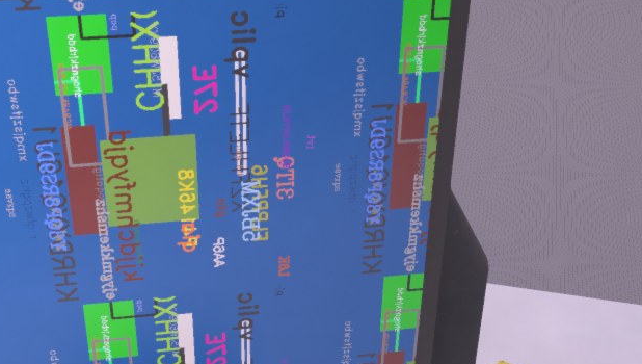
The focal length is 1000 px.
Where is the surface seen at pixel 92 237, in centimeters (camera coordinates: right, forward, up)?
(-10.4, 45.7, -2.5)

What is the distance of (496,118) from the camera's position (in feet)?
8.478

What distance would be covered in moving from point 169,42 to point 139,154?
0.055m

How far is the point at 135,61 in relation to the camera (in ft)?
1.361

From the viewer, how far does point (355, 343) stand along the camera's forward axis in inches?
20.51

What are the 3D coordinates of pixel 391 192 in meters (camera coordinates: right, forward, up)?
(0.033, 0.474, -0.005)

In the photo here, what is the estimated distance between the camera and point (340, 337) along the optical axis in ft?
1.695

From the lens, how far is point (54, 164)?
43.3 centimetres

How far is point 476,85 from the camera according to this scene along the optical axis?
8.976 ft

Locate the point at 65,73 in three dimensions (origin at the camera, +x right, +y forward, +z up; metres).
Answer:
(-0.105, 0.412, 0.045)

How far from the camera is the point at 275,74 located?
1.410 ft

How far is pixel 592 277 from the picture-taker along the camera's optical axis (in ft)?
6.663

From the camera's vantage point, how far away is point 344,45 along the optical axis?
1.405 ft
